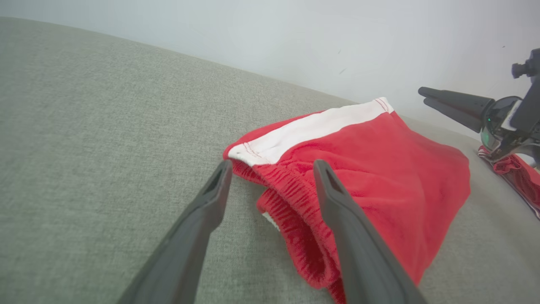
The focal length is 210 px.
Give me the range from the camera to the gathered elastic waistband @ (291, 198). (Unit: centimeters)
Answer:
11.7 cm.
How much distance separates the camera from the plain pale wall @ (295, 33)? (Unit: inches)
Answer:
16.1 in.
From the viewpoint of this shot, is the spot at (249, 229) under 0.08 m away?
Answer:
No.
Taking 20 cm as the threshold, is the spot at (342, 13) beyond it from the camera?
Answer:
Yes.
